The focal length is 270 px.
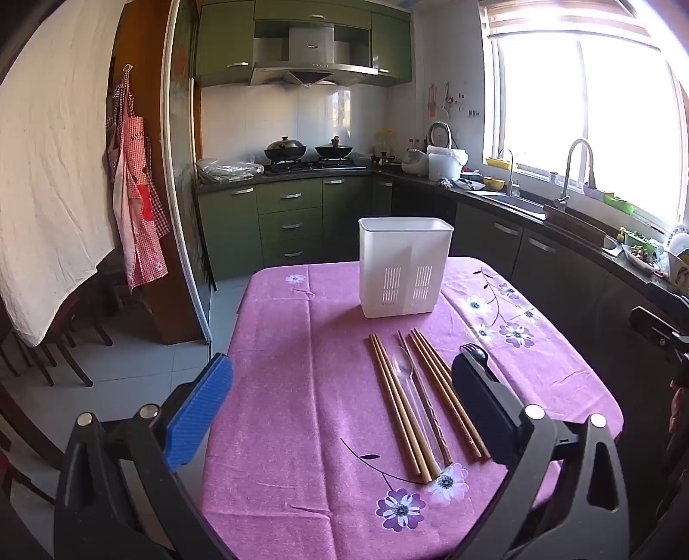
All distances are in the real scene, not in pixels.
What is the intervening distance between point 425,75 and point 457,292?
7.041ft

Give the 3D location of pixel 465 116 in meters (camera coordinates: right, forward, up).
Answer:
(0.898, 1.483, 1.200)

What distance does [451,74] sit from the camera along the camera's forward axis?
1421 mm

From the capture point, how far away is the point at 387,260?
1.276 ft

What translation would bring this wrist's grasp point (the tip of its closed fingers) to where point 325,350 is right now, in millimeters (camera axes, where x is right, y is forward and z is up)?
(-23, 250, -64)

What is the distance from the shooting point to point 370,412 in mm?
286

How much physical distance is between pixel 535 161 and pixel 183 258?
6.891ft

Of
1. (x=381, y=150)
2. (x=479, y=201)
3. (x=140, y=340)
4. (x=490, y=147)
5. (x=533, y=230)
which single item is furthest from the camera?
(x=381, y=150)

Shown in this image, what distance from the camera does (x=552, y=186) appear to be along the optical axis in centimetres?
107.0

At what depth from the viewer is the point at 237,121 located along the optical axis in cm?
175.1

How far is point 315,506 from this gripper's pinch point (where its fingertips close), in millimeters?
187

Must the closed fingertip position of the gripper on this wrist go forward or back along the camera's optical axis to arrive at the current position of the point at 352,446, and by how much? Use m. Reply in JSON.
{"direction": "forward", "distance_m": 0.116}

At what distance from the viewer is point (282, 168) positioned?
5.983ft

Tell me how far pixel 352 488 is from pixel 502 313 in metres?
0.411

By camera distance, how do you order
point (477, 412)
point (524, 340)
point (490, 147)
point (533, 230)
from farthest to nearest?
1. point (490, 147)
2. point (533, 230)
3. point (524, 340)
4. point (477, 412)

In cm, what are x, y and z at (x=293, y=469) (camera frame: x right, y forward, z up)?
(-4.8, 21.9, -19.1)

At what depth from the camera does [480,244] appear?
108.9 centimetres

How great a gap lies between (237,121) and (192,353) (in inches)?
70.05

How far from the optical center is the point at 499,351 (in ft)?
1.176

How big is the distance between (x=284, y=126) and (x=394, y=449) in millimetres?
2311

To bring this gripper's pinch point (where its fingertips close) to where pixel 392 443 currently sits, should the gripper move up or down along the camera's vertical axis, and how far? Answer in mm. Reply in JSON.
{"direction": "down", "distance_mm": 140}

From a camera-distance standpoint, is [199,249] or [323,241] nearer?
[199,249]

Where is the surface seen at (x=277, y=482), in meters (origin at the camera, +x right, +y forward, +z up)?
(-0.064, 0.204, -0.200)

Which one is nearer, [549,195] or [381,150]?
[549,195]

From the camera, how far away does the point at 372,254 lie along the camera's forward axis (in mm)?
382

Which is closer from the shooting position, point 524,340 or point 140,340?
point 524,340

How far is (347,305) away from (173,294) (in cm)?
110.6
